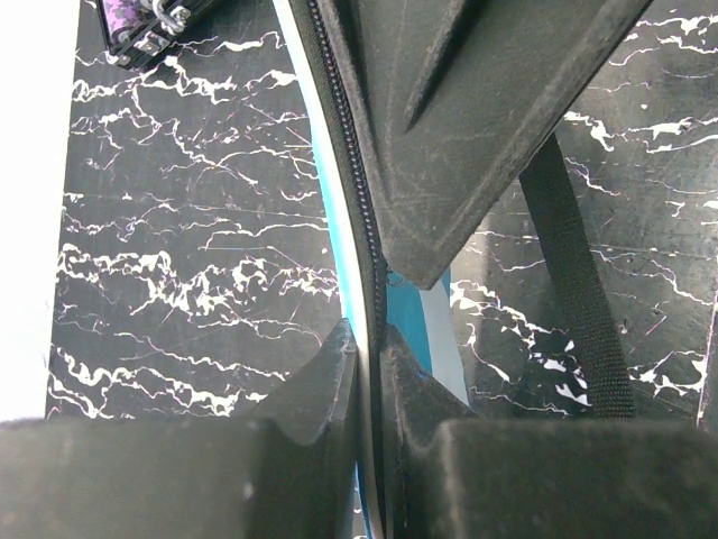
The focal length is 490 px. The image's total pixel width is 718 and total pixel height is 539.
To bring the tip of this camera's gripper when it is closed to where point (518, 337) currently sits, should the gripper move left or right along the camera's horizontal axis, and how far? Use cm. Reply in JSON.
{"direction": "right", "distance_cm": 11.2}

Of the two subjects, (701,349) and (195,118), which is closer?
(701,349)

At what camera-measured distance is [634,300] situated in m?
0.309

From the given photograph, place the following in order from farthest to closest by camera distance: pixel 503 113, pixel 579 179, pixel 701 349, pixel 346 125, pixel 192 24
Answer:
pixel 192 24 → pixel 579 179 → pixel 701 349 → pixel 346 125 → pixel 503 113

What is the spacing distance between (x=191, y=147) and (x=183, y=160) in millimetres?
17

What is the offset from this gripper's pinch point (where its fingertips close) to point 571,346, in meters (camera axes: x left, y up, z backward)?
(-0.143, -0.033, -0.178)

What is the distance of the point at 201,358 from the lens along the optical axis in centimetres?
50.4

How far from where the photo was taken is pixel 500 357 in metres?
0.352

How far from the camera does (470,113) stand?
3.65 inches

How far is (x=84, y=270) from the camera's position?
60.8 cm

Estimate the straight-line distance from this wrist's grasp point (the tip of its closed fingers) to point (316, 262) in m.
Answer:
0.289

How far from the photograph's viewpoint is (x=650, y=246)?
0.306m

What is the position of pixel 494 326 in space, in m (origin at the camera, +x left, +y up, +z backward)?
(-0.100, -0.042, -0.355)

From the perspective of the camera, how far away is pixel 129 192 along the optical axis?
567mm

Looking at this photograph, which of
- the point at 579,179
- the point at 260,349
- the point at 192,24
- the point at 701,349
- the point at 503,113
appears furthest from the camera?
the point at 192,24

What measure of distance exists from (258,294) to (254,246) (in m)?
0.047

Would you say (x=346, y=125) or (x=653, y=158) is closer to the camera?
(x=346, y=125)

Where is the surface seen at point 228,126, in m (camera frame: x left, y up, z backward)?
(0.130, 0.143, -0.492)

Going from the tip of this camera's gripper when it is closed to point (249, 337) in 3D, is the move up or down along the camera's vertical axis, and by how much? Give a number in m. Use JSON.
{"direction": "down", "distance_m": 0.046}

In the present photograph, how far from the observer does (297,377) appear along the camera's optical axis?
0.319ft

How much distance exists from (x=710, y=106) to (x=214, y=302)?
17.21 inches

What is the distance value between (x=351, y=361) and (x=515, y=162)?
54 mm

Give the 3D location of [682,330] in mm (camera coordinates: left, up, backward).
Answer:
(-203, -38, -296)

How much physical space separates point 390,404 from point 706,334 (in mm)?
292

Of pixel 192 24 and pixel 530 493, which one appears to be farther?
pixel 192 24

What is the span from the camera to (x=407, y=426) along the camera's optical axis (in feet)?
0.236
